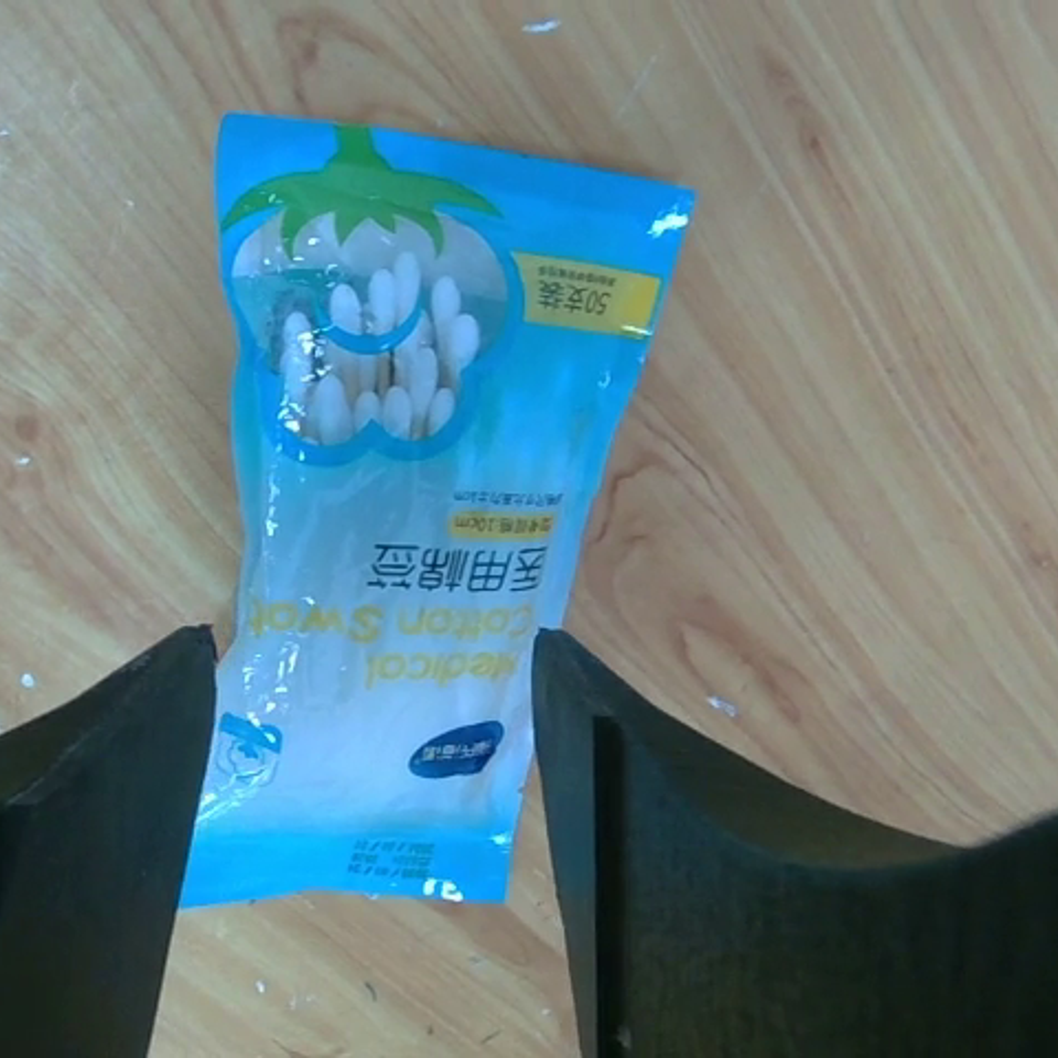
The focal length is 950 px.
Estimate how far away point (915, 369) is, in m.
0.22
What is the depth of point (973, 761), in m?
0.26
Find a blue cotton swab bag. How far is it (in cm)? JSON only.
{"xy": [430, 488], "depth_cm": 19.0}
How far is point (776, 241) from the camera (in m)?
0.20
